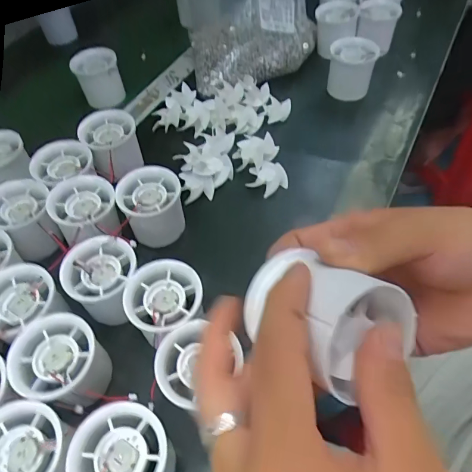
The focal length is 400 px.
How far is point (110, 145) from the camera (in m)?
0.390
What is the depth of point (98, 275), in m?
0.292
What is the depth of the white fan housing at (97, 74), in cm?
49.9
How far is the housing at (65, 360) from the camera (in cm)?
27.8
